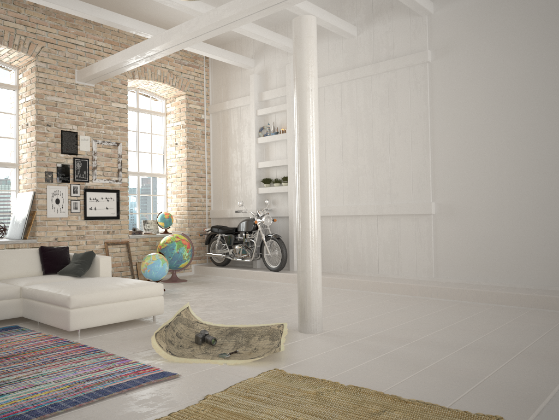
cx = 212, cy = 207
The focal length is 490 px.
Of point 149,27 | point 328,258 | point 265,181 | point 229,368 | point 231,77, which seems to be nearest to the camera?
point 229,368

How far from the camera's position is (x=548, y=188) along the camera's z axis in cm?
614

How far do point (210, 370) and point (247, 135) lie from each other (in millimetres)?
6710

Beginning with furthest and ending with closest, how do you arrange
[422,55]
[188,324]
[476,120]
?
1. [422,55]
2. [476,120]
3. [188,324]

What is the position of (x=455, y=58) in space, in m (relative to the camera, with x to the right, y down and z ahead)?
(3.47, -2.12, 6.95)

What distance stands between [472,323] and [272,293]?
2.84 metres

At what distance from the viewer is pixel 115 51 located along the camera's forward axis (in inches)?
347

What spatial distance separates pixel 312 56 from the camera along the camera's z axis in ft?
15.7

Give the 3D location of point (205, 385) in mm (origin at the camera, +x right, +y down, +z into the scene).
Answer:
(-46, 1197, 3282)

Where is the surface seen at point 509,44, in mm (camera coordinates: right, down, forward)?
(3948, -2168, 6465)

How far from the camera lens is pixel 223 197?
33.5ft

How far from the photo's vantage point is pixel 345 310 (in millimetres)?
5841

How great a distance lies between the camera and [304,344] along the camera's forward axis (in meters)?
4.30

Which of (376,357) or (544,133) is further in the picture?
(544,133)

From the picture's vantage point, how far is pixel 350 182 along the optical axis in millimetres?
8091

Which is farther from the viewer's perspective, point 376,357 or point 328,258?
point 328,258

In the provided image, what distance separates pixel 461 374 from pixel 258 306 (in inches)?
119

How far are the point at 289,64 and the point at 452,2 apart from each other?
2.78 meters

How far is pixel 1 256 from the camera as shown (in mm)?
6006

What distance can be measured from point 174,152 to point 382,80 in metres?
4.39

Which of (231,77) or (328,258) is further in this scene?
(231,77)

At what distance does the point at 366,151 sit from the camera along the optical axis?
311 inches

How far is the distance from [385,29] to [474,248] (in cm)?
361
